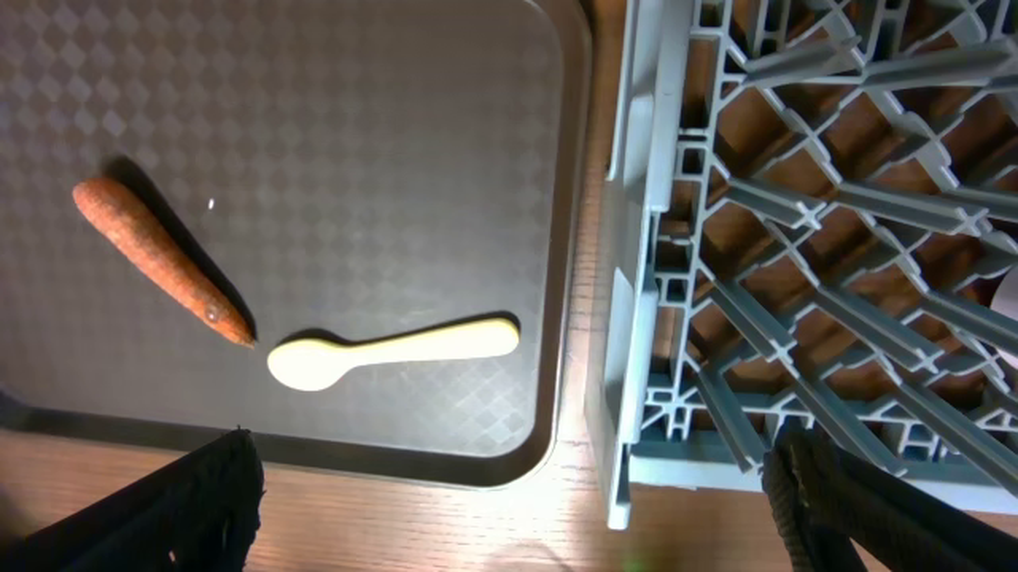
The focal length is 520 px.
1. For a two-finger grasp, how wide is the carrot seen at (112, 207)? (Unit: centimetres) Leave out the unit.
2.2
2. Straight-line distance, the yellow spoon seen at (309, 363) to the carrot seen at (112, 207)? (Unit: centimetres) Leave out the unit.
13.7
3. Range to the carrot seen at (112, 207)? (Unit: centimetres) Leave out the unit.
28.2
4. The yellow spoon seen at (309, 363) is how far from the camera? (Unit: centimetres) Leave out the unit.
31.9
